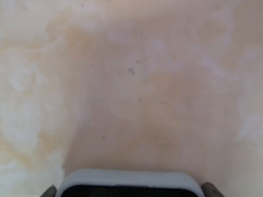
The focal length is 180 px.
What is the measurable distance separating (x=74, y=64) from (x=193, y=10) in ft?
0.21

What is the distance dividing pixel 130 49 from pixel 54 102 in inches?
1.95

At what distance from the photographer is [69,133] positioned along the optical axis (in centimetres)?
10.0

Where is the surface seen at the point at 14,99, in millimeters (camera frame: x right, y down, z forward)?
(-66, 1, 99)

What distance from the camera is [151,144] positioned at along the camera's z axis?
0.10m

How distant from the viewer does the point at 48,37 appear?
0.301ft

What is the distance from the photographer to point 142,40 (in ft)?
0.29

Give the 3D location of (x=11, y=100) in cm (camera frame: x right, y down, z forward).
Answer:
(-6.8, 0.1, 9.9)

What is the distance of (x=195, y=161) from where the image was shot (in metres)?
0.10

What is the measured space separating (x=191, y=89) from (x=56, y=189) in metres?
0.08

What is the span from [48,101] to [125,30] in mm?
55

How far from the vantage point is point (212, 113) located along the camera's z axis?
91 mm

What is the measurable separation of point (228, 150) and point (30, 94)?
0.361ft

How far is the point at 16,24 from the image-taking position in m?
0.09

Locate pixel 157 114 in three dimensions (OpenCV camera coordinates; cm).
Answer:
(1.4, 0.8, 9.4)

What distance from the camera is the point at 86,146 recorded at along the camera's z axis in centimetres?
10.0

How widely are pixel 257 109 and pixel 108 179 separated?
0.264 feet

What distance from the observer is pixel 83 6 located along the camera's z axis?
3.45 inches
